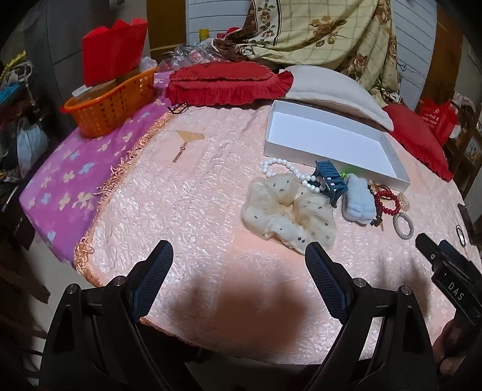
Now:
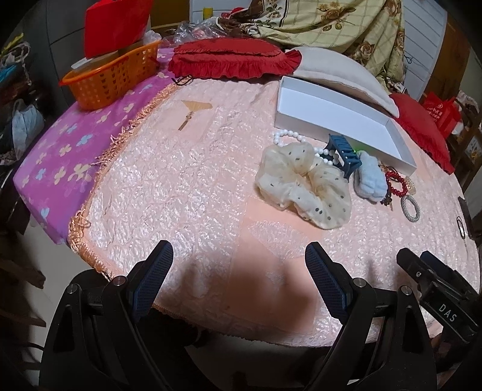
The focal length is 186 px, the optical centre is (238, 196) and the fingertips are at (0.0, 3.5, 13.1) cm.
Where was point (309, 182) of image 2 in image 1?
[294, 211]
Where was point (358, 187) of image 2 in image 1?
[345, 212]
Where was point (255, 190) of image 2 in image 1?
[241, 221]
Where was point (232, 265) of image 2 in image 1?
[219, 291]
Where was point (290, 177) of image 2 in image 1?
[273, 208]
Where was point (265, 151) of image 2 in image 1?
[251, 184]
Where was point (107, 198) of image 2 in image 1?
[109, 228]
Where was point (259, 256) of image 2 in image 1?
[244, 282]
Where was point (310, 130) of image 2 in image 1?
[298, 157]
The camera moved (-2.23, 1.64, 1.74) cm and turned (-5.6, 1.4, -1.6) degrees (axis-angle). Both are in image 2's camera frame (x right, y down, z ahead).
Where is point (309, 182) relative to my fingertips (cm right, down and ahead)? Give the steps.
Same point in image 1: (294, 211)
Lens distortion: too large to triangulate
Depth by eye ≈ 21.3 cm
Right of the camera ≈ 8.6 cm
Down from the camera ≈ -1.7 cm
Offset = (right, down, depth) - fingertips = (8.6, -1.7, 21.3) - (0.0, 3.5, 13.1) = (8.6, -5.2, 8.2) cm
Between the fingers? no
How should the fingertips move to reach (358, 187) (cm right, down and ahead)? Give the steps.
Same point in image 1: (345, 212)
Lens distortion: too large to triangulate
Depth by eye ≈ 23.0 cm
Right of the camera ≈ 17.4 cm
Down from the camera ≈ -1.3 cm
Offset = (right, down, depth) - fingertips = (17.4, -1.3, 23.0) - (0.0, 3.5, 13.1) = (17.4, -4.8, 9.9) cm
Between the fingers? no
